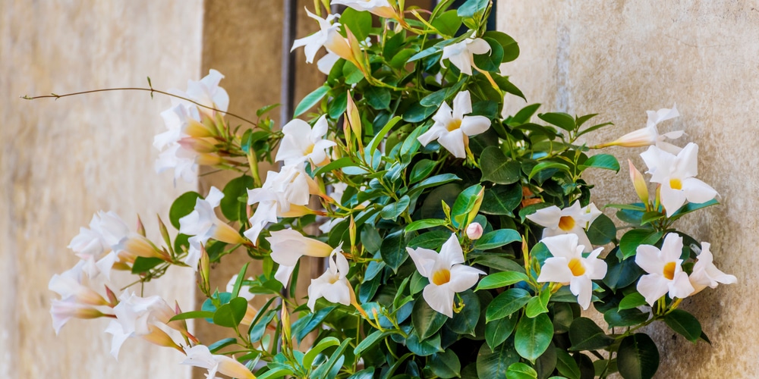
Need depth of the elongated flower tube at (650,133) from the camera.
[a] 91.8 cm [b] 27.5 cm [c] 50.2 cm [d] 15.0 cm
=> a
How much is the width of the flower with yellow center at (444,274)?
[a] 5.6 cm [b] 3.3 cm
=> a
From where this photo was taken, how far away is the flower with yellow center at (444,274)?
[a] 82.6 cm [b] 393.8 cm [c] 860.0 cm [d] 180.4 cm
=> a
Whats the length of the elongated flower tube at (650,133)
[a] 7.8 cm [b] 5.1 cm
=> a
